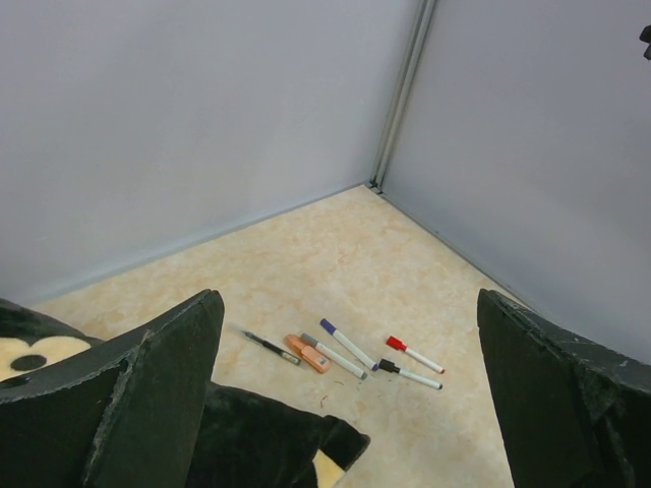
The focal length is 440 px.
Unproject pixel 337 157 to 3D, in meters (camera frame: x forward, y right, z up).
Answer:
(1.011, 0.028, 0.200)

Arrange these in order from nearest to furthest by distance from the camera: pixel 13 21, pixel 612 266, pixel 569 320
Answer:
pixel 13 21 → pixel 612 266 → pixel 569 320

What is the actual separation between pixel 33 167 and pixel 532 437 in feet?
2.234

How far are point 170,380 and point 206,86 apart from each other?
0.669m

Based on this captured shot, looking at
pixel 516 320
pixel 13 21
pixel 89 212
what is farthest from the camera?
pixel 89 212

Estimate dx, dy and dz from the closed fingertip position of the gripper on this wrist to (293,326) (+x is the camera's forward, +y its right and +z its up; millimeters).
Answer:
(585, -60, -118)

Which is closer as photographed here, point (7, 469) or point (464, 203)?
point (7, 469)

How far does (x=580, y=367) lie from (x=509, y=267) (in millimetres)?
932

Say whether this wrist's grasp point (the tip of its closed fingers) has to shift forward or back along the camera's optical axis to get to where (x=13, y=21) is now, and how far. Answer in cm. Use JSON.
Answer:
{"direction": "forward", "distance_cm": 35.2}

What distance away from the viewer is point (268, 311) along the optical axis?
75.1 centimetres

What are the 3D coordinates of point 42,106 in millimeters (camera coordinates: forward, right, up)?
(566, -355, 173)

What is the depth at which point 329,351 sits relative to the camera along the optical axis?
0.702 m

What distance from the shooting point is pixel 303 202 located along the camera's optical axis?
1005mm

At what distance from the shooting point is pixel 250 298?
0.765 meters

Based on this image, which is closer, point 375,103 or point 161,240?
point 161,240

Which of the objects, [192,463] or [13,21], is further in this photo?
[13,21]

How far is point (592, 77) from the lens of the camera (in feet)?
2.326

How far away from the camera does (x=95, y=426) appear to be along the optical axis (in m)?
0.077

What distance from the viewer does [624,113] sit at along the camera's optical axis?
0.692 metres

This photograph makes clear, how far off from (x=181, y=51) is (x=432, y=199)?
649mm

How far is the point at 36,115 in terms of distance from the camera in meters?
0.567

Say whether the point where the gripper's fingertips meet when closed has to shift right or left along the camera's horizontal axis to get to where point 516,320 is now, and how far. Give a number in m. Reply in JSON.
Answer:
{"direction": "right", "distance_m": 0.042}

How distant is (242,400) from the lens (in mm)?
457

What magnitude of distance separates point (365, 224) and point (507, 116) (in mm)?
365

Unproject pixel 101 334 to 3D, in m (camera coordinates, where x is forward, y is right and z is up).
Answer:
(0.668, -0.333, -0.135)

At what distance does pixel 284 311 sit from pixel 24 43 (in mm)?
502

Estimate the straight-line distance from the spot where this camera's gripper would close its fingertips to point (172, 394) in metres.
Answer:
0.063
